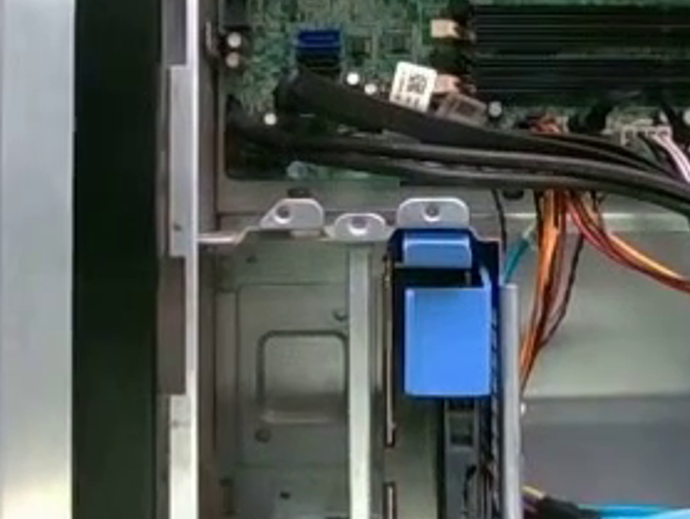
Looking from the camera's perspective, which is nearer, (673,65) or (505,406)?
(505,406)

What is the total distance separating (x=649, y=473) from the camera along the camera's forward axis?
0.39 metres

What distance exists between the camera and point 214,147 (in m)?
0.38

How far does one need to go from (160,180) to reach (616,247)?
0.15m

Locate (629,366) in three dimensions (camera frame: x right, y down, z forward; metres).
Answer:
(0.115, 0.043, 0.391)

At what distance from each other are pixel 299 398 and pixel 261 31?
5.70 inches

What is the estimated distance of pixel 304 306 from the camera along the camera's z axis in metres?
0.40

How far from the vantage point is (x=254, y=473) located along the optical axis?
398 millimetres

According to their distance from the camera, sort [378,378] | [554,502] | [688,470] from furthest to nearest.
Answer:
1. [688,470]
2. [378,378]
3. [554,502]

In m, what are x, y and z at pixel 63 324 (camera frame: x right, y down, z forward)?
(-0.111, 0.025, 0.405)

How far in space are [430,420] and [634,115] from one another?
0.574 feet

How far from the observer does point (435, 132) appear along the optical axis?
0.31 m

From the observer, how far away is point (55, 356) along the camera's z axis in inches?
15.97

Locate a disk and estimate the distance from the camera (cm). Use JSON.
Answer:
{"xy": [445, 473], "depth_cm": 24.5}

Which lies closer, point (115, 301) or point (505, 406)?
point (115, 301)

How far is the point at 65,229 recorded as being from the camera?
40.3 centimetres

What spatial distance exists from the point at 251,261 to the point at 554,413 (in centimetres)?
13.5

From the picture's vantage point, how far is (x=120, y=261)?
0.740ft
